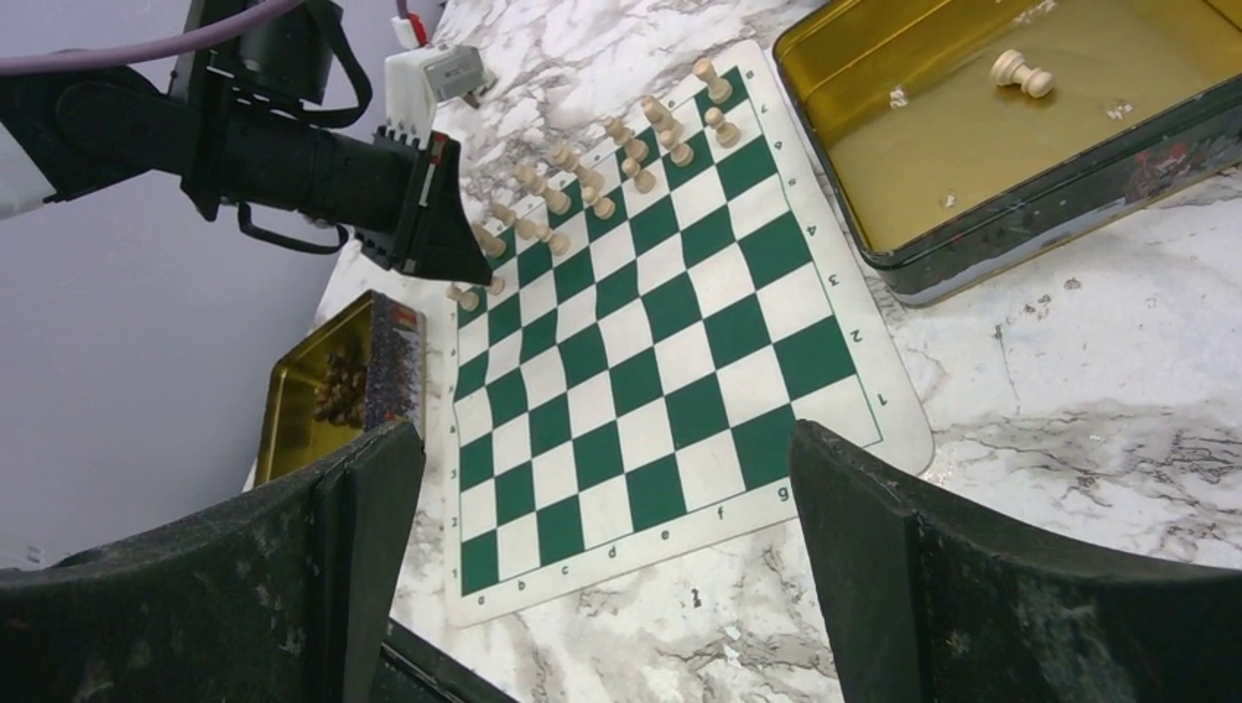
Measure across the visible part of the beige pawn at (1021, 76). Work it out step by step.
Real size ~ 2.9 cm
Endpoints: (996, 60), (1046, 93)
Size in the image = sqrt((1046 - 996)**2 + (93 - 60)**2) = 60 px
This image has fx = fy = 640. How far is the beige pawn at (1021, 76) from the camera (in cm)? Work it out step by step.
Depth = focal length * real size / size in the image = 640 * 2.9 / 60 = 30.9 cm
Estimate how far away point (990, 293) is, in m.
0.29
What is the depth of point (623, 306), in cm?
43.4
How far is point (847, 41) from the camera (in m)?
0.37
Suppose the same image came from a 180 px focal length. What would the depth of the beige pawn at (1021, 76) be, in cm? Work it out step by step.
Depth = focal length * real size / size in the image = 180 * 2.9 / 60 = 8.7 cm
